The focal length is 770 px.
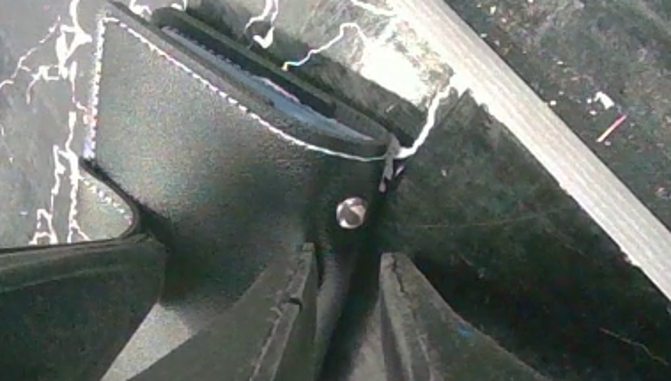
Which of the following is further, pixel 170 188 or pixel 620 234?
pixel 170 188

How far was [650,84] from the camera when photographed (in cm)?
12.5

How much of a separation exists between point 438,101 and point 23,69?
0.490 feet

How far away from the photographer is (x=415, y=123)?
14.2 centimetres

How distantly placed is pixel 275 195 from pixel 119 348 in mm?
50

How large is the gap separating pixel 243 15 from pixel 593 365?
100 millimetres

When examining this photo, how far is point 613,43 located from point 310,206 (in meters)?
0.062

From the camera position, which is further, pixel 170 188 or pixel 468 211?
pixel 170 188

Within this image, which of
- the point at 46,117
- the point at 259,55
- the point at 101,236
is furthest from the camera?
the point at 46,117

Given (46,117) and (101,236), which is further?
(46,117)

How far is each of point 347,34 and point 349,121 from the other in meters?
0.017

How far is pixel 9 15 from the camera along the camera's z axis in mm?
232

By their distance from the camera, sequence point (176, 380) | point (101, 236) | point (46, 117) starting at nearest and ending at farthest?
point (176, 380)
point (101, 236)
point (46, 117)

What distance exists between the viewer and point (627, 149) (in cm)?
13.1

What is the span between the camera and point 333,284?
0.156 m

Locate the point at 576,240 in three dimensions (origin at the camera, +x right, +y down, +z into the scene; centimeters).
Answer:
(4.0, 0.8, 12.5)

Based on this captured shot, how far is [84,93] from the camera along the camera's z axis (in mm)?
214

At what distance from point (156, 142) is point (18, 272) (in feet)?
0.135

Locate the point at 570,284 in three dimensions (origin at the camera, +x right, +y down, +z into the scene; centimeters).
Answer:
(4.0, 1.6, 12.8)

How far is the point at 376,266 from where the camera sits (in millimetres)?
158

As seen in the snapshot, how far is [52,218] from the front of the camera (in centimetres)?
24.2

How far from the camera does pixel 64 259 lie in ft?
0.503

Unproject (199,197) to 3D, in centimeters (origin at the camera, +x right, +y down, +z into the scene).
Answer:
(-2.9, 0.1, 16.5)
